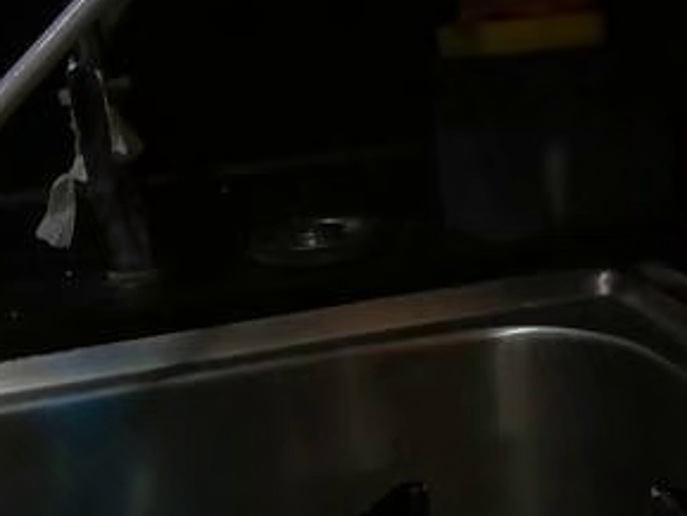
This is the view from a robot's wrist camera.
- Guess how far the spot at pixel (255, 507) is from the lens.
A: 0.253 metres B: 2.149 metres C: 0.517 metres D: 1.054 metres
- C
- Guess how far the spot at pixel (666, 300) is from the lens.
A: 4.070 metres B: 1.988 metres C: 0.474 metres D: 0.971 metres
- C
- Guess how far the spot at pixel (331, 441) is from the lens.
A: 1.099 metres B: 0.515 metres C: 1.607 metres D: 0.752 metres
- B
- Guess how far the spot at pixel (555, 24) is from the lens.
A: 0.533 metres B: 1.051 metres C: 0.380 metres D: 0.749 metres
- A
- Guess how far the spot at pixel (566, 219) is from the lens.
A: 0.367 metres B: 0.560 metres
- B
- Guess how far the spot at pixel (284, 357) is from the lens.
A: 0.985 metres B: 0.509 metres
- B
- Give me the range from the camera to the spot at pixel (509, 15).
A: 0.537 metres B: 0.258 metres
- A
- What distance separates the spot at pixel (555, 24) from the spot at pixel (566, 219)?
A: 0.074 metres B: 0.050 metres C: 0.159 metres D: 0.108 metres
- D
